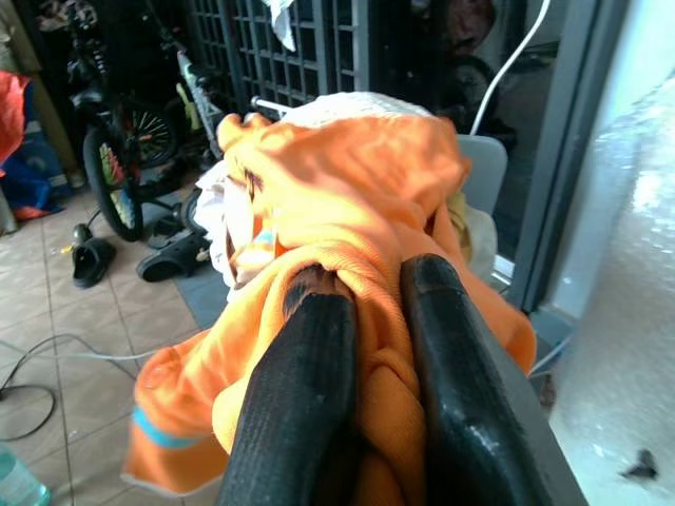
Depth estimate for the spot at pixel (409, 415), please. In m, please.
0.061m
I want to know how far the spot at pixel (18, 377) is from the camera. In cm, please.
113.7cm
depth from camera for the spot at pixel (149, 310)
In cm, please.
130.7cm
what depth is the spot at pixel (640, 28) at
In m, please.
0.750m
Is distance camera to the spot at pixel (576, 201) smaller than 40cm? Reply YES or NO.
NO
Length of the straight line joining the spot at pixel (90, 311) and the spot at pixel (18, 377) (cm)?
25.2cm
